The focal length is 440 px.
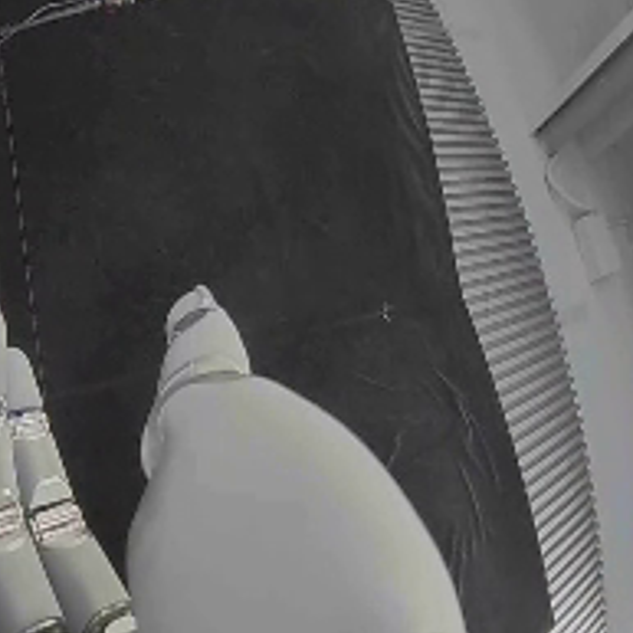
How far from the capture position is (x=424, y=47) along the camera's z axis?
1678 millimetres

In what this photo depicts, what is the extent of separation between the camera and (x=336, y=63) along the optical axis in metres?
1.266

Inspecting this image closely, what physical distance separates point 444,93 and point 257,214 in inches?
39.55

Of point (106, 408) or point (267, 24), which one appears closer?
point (106, 408)

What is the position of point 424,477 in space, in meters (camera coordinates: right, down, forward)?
(0.305, 0.334, 1.185)

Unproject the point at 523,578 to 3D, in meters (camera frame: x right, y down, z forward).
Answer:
(0.696, 0.620, 1.287)

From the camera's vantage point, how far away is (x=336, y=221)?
1184 millimetres

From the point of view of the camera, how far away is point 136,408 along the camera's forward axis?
83.4 cm

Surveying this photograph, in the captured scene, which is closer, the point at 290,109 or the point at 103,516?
the point at 103,516

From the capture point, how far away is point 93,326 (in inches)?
32.05

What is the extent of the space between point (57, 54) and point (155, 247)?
44.5 cm

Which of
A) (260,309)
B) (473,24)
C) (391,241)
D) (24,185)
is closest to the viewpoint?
(24,185)

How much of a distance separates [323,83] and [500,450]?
1.012 meters

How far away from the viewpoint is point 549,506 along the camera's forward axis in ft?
4.795

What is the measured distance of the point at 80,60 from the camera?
0.866m

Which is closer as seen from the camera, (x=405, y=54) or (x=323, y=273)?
(x=323, y=273)

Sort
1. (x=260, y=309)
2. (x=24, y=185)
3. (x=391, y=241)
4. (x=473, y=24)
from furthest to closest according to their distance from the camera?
(x=473, y=24) > (x=391, y=241) > (x=260, y=309) > (x=24, y=185)

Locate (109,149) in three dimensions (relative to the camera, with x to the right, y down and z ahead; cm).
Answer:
(-43.5, -30.9, 88.1)

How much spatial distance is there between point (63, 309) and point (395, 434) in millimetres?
847

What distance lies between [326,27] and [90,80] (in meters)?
0.713

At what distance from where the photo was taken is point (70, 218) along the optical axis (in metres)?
0.815

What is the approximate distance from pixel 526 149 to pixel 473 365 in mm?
957

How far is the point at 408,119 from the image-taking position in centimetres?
140.2
